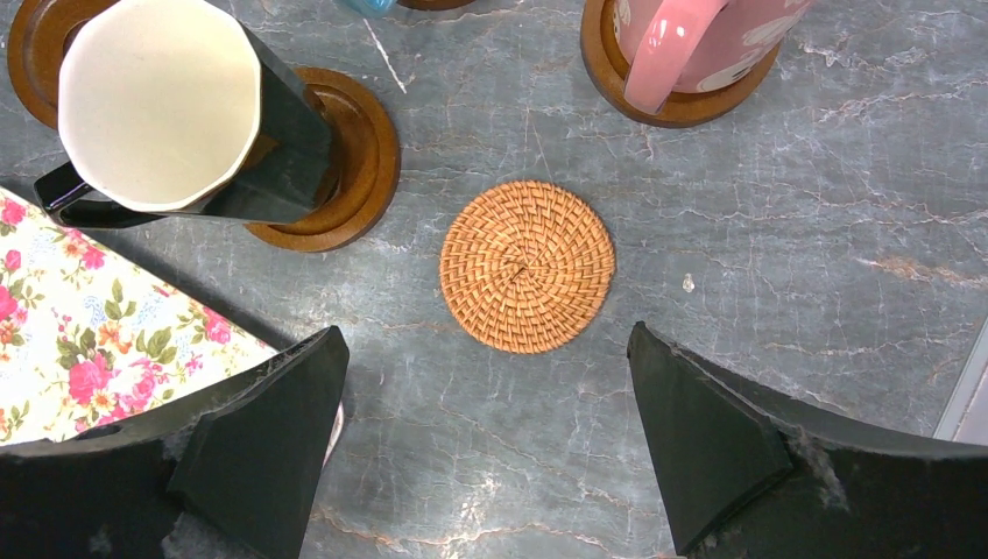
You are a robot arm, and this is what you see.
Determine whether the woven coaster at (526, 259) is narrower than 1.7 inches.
no
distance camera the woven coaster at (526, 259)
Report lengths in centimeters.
28.7 centimeters
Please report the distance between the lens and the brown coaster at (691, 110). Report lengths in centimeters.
27.6 centimeters
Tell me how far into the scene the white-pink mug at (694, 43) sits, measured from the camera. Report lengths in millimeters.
175 millimeters
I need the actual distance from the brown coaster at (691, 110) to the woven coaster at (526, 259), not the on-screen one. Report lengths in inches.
4.8 inches
